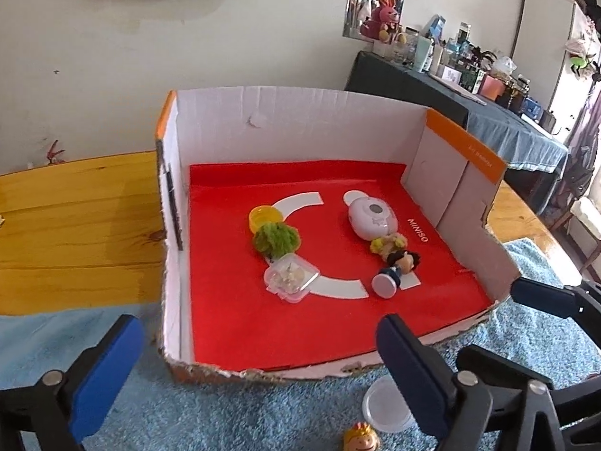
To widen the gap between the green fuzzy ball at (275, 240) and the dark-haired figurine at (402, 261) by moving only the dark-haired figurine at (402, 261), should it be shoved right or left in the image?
Right.
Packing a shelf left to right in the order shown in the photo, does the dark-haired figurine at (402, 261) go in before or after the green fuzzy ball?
After.
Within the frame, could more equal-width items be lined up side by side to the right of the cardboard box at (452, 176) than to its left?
No.
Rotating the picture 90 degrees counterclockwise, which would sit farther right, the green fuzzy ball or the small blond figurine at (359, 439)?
The small blond figurine.
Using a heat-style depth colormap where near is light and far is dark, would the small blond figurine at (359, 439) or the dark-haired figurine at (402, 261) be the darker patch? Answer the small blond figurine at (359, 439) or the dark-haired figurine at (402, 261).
The dark-haired figurine.
